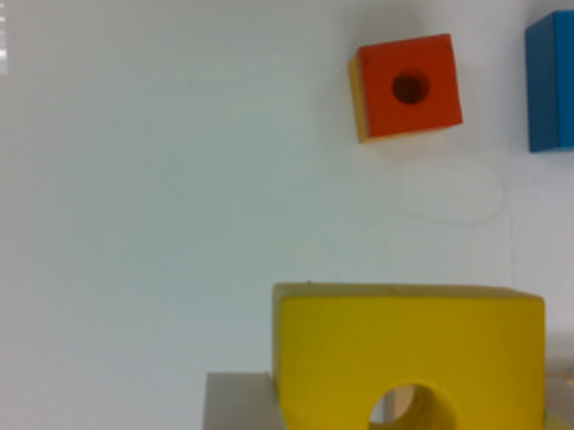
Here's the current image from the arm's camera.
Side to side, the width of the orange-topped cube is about 1.7 inches.
